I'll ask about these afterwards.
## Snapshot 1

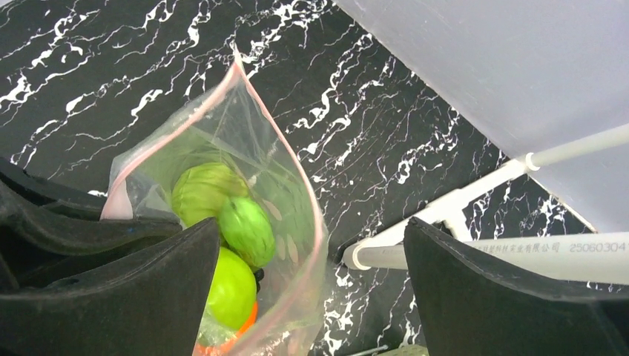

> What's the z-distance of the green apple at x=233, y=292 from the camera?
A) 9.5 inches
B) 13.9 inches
A)
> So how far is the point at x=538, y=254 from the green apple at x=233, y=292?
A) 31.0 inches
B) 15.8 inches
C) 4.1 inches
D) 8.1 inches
D)
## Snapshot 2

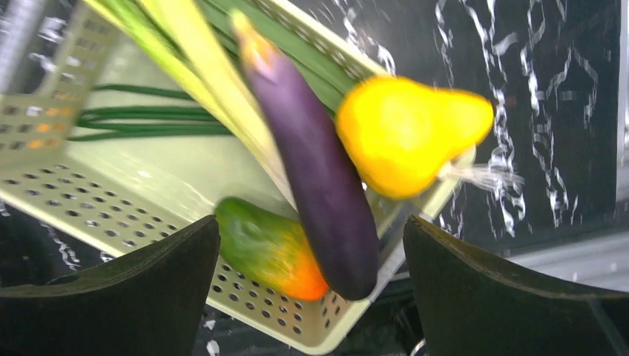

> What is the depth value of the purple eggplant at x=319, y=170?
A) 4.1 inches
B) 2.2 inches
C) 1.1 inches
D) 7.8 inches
D)
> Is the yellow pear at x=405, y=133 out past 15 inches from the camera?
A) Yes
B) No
B)
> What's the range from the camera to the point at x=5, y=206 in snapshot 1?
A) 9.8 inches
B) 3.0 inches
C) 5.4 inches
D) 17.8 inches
B)
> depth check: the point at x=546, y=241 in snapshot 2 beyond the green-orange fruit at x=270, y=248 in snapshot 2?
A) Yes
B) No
A)
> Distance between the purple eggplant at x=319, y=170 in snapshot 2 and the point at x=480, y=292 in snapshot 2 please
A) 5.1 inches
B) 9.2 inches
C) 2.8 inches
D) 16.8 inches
A)
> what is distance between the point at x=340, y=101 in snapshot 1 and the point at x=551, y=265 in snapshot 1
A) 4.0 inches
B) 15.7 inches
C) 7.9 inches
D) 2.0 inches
B)
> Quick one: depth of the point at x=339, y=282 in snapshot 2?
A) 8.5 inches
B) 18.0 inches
A)
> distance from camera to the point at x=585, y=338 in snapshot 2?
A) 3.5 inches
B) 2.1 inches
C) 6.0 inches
B)
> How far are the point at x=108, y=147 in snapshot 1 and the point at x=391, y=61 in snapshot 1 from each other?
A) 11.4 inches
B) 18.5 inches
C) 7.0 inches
B)
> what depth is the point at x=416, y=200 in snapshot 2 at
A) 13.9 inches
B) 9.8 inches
B)
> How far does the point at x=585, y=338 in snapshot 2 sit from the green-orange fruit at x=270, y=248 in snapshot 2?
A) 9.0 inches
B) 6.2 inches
A)
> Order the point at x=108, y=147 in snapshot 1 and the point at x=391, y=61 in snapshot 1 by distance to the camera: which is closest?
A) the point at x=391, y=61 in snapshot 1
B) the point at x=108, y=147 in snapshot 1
B)
